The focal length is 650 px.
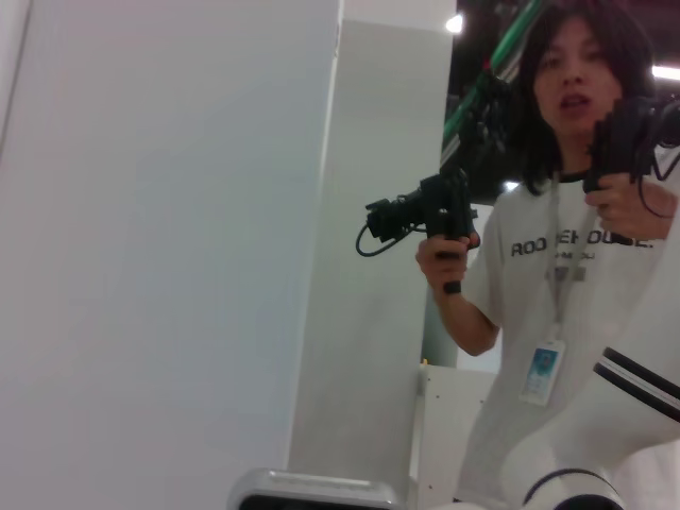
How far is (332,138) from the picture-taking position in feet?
6.17

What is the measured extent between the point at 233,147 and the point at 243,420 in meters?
0.33

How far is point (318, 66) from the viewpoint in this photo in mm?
833

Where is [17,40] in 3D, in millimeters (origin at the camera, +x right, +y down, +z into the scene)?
(-380, -263, 788)

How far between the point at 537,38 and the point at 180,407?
849 millimetres

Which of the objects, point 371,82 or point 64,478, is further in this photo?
point 371,82

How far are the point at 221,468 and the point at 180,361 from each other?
0.13m

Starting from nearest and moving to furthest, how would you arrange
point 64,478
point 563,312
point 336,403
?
point 64,478
point 563,312
point 336,403

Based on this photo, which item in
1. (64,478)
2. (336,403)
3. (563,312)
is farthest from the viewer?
(336,403)

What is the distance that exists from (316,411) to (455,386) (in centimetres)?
38.8

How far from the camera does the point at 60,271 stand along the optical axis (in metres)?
0.76

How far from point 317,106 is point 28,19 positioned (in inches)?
14.55

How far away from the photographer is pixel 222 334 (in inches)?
30.20

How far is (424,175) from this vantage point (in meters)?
1.89

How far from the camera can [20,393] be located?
737 millimetres

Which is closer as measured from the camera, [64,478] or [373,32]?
[64,478]

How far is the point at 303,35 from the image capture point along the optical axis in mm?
836

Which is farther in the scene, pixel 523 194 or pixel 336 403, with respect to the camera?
pixel 336 403

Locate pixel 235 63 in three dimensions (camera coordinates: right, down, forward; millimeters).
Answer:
(-123, -247, 821)

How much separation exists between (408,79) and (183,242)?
1.33 metres

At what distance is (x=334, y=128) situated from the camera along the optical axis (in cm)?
188.8

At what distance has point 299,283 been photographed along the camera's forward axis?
78.5cm

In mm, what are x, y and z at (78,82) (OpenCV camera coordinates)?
(-312, -216, 798)
